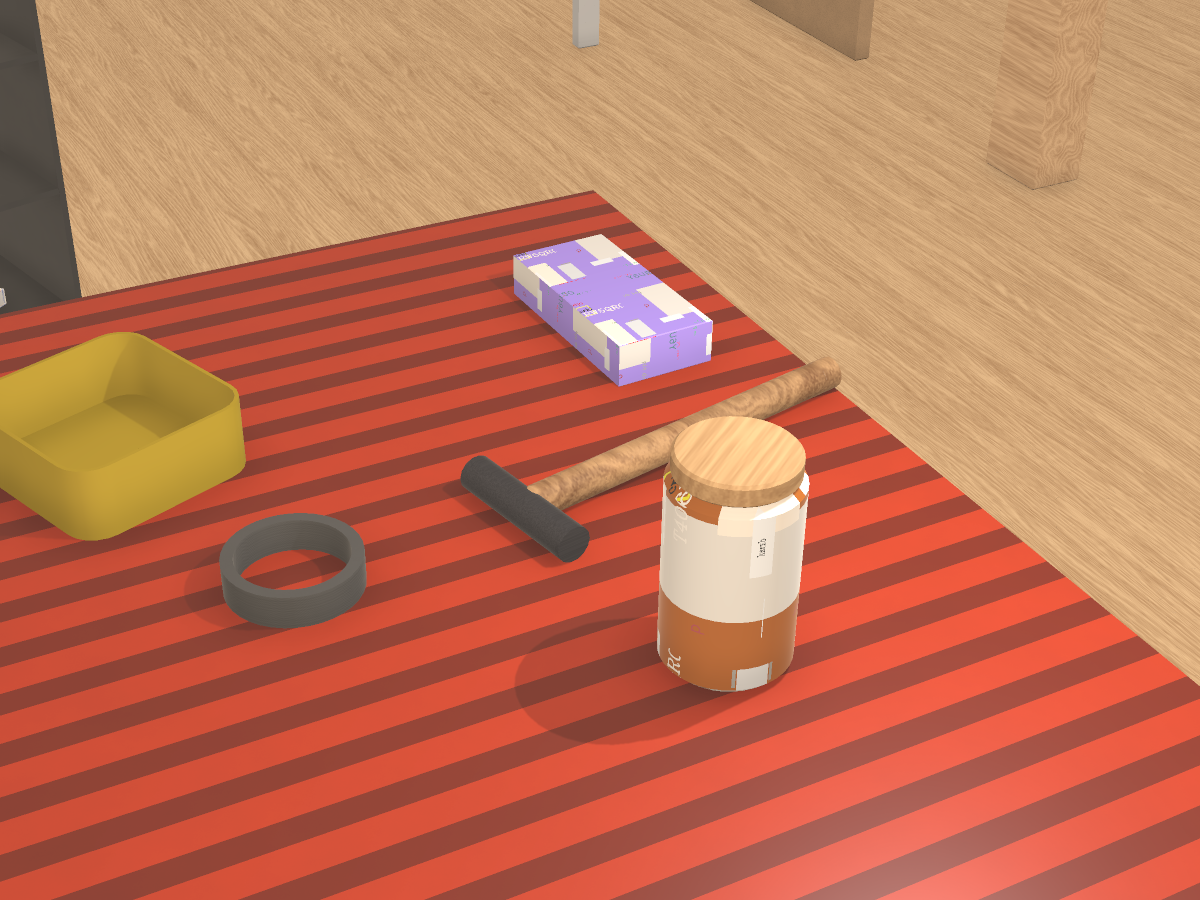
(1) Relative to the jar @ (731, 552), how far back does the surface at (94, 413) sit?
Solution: Around 0.3 metres.
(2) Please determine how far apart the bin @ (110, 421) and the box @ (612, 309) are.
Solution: Around 0.4 metres.
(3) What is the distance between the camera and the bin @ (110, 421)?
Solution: Around 1.3 metres.
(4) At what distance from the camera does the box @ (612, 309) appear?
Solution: Around 1.4 metres.
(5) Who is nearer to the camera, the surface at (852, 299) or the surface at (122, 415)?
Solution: The surface at (122, 415).
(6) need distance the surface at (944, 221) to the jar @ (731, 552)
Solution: Around 2.7 metres.
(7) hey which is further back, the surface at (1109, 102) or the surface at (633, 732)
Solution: The surface at (1109, 102).
